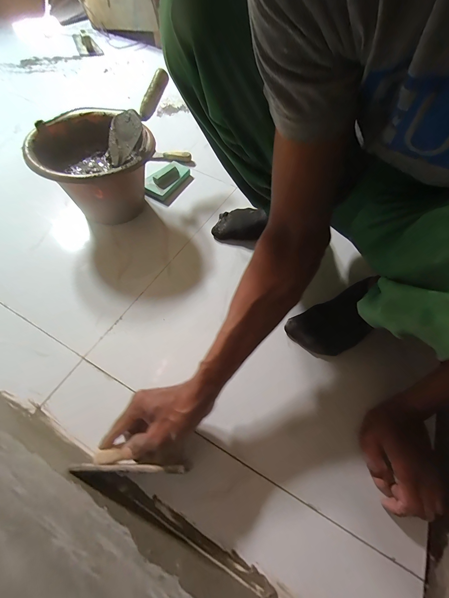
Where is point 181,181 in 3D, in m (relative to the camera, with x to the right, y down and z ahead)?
(-0.122, -0.337, 0.698)

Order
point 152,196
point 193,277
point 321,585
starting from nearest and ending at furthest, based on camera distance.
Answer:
1. point 321,585
2. point 193,277
3. point 152,196

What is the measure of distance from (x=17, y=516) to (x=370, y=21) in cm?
43.6

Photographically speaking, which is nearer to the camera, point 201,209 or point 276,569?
point 276,569

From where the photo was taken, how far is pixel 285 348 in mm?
474

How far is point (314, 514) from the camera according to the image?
35.5 cm

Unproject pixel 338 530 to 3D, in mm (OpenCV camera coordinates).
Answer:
(163, 331, 349)

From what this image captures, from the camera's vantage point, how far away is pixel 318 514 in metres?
0.356

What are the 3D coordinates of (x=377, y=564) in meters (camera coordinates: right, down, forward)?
(0.207, 0.360, 0.331)

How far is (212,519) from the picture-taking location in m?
0.337

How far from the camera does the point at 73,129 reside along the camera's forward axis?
554 mm

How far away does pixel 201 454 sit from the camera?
1.233 ft

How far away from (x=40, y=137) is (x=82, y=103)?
116.9 cm

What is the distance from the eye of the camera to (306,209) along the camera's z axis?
1.014 ft

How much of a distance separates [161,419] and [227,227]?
1.470ft

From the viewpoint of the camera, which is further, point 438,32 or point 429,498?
point 429,498

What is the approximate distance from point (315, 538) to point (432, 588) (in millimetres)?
158

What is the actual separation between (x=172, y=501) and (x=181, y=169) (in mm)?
762

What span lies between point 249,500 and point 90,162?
0.720 metres

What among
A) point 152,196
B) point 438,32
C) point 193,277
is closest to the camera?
point 438,32

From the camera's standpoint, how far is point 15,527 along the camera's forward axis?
0.593 ft

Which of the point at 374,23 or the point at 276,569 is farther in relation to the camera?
the point at 276,569

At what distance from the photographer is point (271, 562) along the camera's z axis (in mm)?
327
